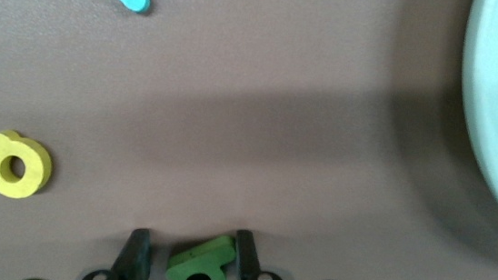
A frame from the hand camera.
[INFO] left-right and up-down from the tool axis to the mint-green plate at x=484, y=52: right: 98 mm / up: 89 mm
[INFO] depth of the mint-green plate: 115 mm
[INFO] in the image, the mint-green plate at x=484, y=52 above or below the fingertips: above
